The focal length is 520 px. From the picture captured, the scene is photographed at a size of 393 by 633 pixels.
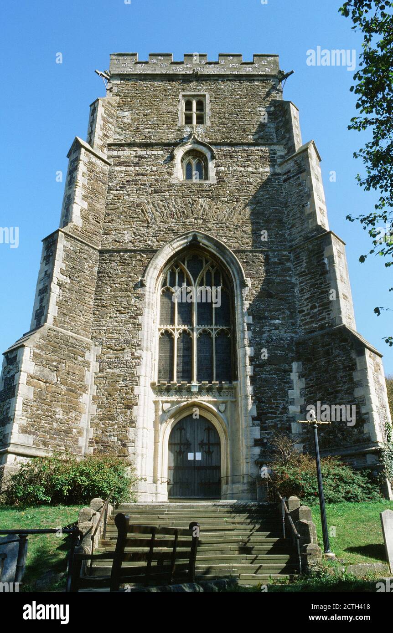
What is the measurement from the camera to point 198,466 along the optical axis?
13445 mm

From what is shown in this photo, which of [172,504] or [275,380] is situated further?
[275,380]

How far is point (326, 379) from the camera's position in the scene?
42.8 ft

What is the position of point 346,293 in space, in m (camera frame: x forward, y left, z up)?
(14.09, -4.04, 0.61)

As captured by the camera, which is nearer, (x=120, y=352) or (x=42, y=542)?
(x=42, y=542)

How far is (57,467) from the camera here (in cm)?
1127

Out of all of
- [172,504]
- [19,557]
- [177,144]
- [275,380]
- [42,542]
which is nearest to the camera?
[19,557]

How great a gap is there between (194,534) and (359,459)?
6.39 metres

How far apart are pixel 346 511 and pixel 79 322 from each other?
809cm

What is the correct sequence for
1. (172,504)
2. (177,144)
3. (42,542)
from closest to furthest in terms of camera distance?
(42,542), (172,504), (177,144)

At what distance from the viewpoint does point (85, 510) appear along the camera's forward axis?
8680mm

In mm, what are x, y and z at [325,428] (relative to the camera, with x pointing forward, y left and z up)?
(12609, -3104, -2698)

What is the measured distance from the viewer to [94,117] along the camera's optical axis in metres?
17.6

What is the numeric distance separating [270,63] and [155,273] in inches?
402

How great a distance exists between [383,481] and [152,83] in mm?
15606

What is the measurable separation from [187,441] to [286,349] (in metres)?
3.59

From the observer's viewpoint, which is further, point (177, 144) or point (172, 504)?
point (177, 144)

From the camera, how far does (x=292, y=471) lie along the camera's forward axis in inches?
440

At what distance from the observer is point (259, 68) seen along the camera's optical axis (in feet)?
64.0

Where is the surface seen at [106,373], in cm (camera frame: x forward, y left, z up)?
(1377, 236, -149)

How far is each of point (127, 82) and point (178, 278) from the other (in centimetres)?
856

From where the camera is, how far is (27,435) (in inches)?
460

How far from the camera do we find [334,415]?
41.2 ft
